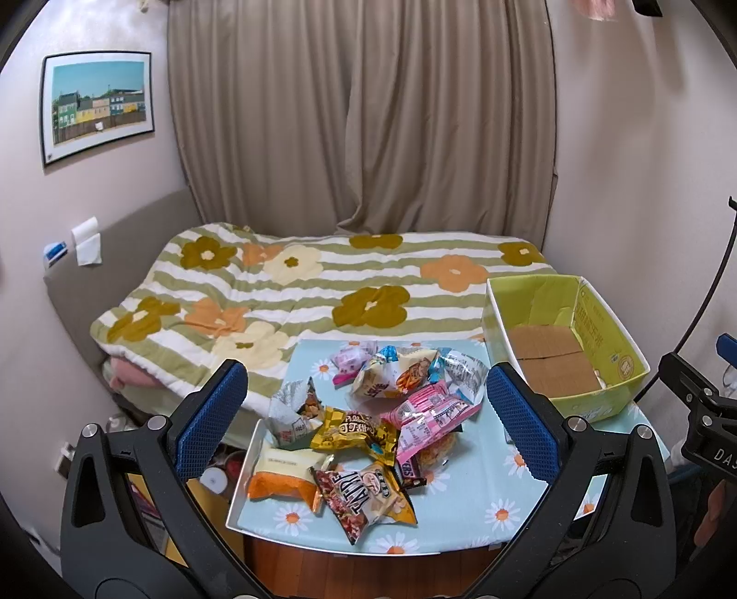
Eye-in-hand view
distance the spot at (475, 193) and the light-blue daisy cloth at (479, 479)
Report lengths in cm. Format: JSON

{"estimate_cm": 147.2}

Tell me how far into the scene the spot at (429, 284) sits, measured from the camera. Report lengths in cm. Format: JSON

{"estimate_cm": 109.6}

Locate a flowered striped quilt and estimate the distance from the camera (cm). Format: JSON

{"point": [300, 295], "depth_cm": 107.0}

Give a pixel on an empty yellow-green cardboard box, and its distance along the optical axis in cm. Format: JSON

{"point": [567, 341], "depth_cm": 50.9}

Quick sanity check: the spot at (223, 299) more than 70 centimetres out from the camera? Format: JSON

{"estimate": true}

